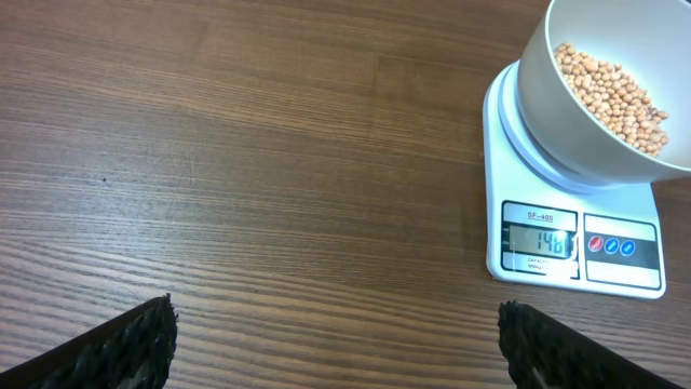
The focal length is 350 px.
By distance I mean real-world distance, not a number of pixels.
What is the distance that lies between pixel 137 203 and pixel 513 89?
314 millimetres

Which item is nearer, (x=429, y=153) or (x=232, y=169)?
(x=232, y=169)

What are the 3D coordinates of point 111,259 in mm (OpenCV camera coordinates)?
(-163, 45, 241)

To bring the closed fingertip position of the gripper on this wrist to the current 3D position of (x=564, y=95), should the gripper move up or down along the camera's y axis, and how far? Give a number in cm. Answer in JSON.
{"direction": "up", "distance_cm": 9.7}

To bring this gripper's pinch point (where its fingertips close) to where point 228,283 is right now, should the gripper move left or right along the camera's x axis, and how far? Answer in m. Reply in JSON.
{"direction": "left", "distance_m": 0.083}

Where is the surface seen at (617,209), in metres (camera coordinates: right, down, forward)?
(0.228, 0.012, 0.292)

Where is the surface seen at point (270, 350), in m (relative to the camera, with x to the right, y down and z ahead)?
(-0.052, 0.105, 0.237)

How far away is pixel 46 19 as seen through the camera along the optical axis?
29.9 cm

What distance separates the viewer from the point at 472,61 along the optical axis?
357 millimetres

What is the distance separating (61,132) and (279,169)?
16.8 cm

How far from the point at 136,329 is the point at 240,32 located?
1.021 ft

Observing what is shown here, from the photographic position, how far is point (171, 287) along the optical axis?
24.1cm

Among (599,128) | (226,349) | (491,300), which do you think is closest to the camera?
(599,128)

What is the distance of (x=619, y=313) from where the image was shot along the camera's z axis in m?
0.28

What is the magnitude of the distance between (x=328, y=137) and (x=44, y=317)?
0.765 feet

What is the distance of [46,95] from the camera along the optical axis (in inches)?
10.84

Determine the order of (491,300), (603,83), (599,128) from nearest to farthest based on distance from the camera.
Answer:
(599,128)
(491,300)
(603,83)

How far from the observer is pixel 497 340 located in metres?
0.26

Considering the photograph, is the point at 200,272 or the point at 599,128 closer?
the point at 599,128

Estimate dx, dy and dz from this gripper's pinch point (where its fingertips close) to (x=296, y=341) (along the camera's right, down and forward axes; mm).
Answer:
(-34, 67, 146)

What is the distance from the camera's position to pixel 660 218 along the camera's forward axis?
12.73 inches

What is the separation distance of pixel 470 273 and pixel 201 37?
31.2 cm

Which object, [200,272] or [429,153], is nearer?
[200,272]

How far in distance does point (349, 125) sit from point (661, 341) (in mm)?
311

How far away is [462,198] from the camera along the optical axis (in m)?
0.30

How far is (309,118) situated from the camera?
0.30m

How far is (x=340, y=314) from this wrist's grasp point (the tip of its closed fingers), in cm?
16.5
